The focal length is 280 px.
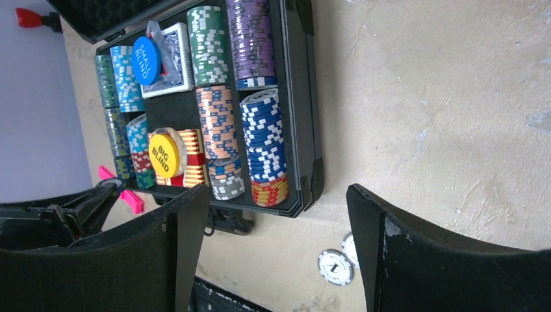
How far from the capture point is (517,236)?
0.203m

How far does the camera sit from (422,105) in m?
0.221

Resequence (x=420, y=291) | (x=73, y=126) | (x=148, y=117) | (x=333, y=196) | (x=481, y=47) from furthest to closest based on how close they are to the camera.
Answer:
(x=73, y=126)
(x=148, y=117)
(x=333, y=196)
(x=481, y=47)
(x=420, y=291)

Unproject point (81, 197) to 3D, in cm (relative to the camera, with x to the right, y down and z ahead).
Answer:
(-25.0, 4.6, 35.0)

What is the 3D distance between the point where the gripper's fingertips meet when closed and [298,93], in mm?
113

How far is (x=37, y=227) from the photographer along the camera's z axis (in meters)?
0.291

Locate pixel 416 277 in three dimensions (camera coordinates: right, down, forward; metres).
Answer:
(0.036, 0.031, 0.074)

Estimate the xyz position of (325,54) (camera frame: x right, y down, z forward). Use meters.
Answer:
(0.041, -0.098, 0.258)

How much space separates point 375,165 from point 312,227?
0.100 m

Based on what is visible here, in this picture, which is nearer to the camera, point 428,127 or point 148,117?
point 428,127

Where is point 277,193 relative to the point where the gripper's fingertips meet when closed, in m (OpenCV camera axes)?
(-0.002, 0.013, 0.099)

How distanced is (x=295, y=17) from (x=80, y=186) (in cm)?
65.6

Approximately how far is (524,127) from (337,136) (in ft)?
0.449

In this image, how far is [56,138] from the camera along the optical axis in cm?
60.8

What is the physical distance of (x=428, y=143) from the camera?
22.4 cm

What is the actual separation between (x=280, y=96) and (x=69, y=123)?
61.3cm

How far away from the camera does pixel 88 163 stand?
2.148 ft

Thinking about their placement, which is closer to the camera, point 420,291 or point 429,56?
point 420,291

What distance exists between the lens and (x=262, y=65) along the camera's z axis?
0.745 ft

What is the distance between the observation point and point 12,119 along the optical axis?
550 millimetres

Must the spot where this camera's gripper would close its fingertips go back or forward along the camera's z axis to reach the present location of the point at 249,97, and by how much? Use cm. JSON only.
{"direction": "forward", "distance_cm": 10.3}

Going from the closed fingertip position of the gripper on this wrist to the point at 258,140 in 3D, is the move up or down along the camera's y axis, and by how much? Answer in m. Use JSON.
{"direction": "up", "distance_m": 0.032}

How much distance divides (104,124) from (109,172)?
9.7cm

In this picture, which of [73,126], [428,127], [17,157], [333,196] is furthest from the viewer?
[73,126]

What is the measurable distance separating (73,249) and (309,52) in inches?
9.02

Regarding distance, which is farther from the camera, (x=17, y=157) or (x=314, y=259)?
(x=17, y=157)

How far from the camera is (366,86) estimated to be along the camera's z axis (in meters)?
0.243
